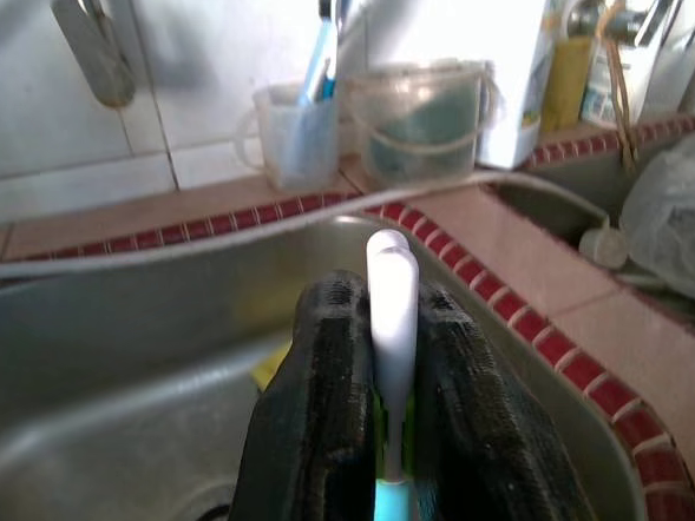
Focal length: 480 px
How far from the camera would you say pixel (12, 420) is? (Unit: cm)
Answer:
36.5
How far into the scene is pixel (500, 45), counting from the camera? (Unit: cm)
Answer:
39.7
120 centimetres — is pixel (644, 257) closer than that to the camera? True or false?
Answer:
true
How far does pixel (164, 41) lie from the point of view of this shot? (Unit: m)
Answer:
0.367
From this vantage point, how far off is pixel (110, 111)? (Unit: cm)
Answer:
37.6
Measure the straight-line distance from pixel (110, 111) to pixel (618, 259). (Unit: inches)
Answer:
19.7
